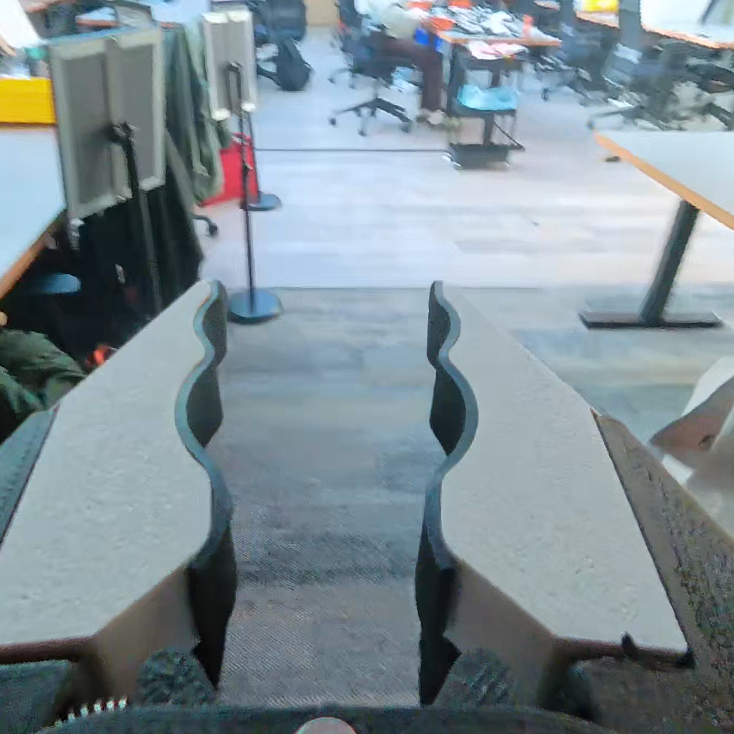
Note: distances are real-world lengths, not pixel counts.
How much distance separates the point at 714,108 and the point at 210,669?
5.451 metres

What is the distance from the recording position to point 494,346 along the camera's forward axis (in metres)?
0.111

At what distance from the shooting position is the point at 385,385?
2.098 metres

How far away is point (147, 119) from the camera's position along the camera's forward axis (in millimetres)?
1102

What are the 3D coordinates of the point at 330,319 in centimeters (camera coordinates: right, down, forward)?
(-16.4, -19.8, 243.8)

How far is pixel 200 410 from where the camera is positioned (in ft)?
0.322

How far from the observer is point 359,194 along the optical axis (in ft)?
11.859

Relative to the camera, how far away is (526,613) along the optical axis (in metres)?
0.068

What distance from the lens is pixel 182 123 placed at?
2301 mm

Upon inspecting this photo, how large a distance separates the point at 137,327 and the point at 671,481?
1490mm

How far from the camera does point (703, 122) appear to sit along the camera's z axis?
4.957 m

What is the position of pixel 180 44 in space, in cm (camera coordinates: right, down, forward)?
(-70.6, -120.6, 216.6)

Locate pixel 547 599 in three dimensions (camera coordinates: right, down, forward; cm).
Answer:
(1.9, 2.5, 6.9)

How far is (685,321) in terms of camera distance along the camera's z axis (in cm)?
251.9
